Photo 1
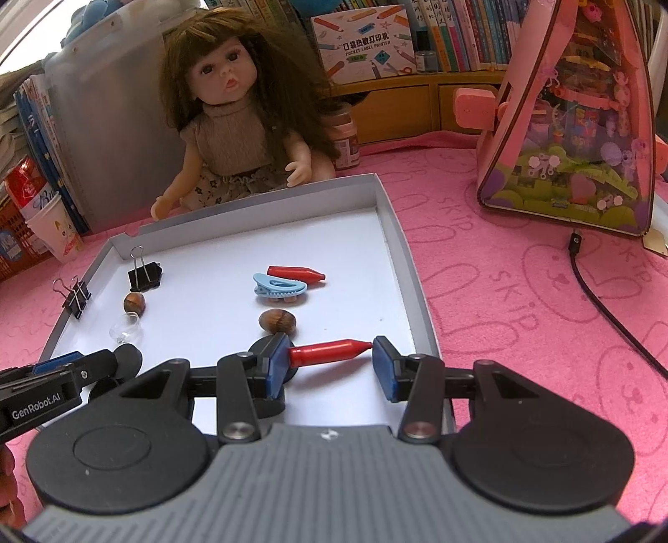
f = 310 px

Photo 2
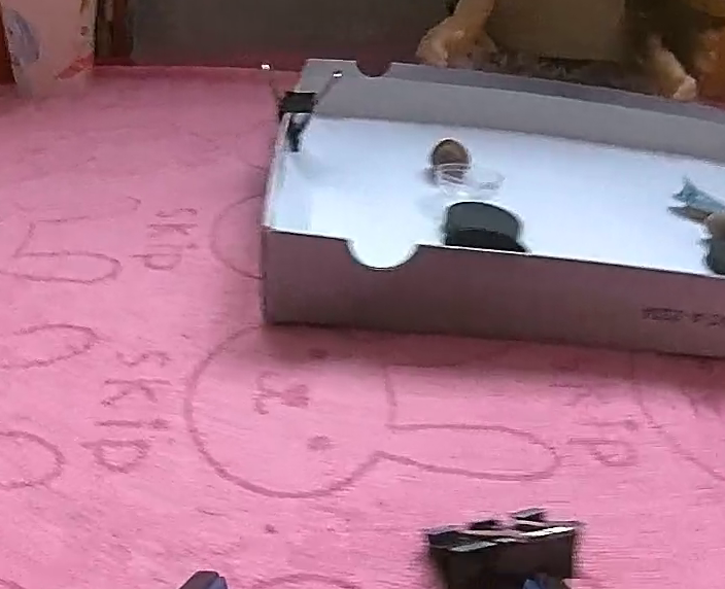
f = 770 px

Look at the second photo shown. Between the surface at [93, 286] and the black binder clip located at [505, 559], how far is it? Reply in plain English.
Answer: Estimated: 0.19 m.
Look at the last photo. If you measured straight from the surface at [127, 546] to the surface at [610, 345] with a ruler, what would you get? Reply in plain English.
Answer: My estimate is 0.18 m.
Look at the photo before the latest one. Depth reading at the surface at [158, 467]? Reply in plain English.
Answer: Depth: 0.04 m.
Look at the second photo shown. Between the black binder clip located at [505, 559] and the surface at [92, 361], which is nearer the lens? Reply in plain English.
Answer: The black binder clip located at [505, 559] is in front.
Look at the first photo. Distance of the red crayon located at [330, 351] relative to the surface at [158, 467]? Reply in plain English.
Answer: About 0.12 m, straight-line.
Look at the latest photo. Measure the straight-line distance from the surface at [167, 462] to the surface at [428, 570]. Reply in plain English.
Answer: Around 0.08 m.
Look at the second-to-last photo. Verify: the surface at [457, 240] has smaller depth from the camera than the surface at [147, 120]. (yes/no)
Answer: yes
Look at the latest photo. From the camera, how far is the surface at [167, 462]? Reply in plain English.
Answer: Looks like 0.20 m.
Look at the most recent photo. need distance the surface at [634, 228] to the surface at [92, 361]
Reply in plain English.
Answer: Approximately 0.25 m.
